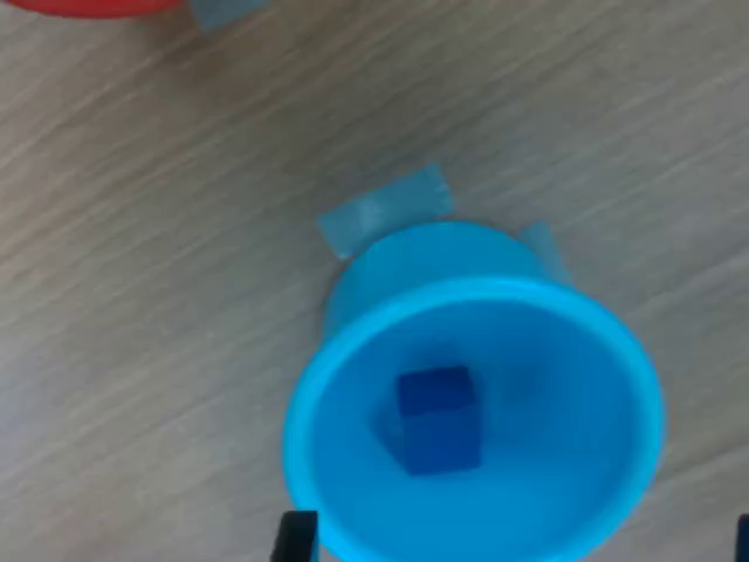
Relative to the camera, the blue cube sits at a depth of 0.243m.
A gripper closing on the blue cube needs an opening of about 0.026m.
